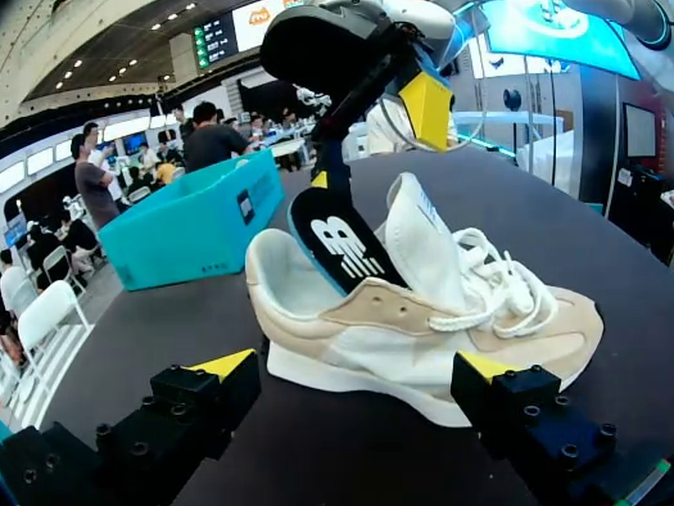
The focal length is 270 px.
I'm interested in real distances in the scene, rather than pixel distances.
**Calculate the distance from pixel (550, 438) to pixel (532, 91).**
403.3 cm

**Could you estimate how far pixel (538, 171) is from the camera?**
148.4 cm

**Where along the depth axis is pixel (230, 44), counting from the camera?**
507.9 cm

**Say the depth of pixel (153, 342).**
29.6 cm

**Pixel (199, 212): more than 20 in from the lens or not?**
no

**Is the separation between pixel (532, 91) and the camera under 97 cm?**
no

